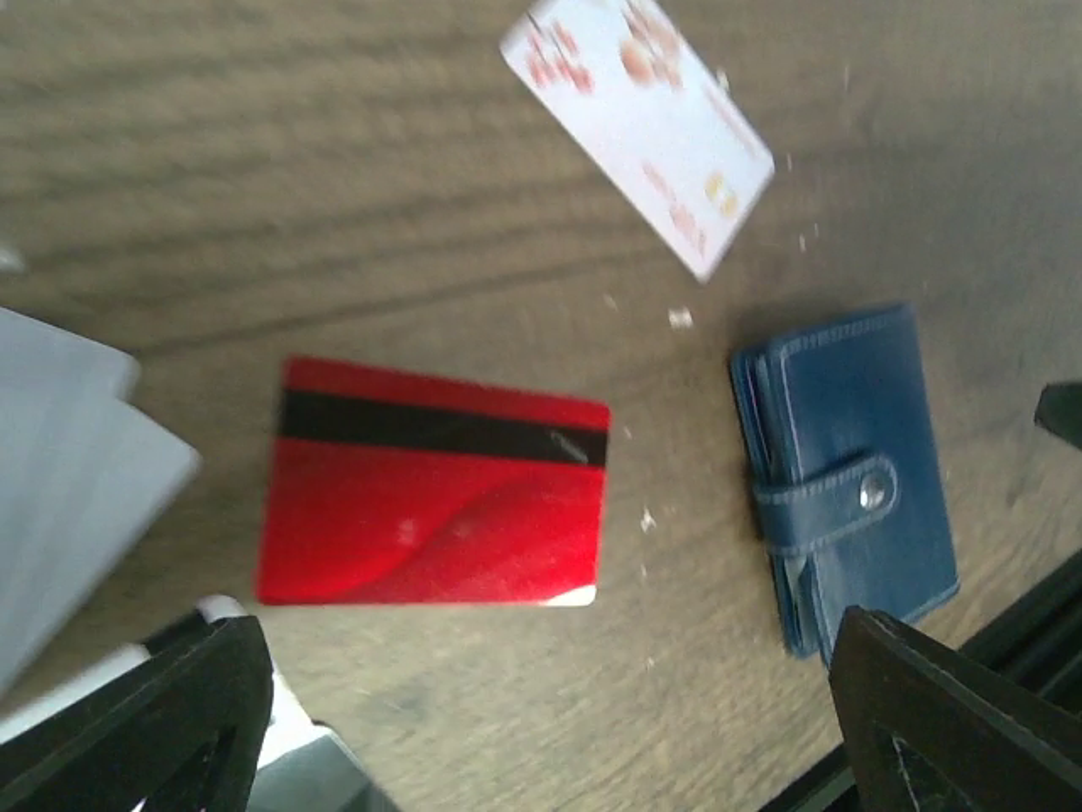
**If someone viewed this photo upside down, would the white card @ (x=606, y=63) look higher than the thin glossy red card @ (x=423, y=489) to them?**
No

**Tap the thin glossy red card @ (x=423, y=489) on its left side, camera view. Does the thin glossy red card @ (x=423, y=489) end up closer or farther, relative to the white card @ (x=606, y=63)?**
Closer

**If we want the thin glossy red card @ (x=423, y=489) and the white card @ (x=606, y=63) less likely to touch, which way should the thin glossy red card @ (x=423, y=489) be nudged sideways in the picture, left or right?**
Left

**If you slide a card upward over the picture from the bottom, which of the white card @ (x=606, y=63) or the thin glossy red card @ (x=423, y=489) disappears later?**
The white card

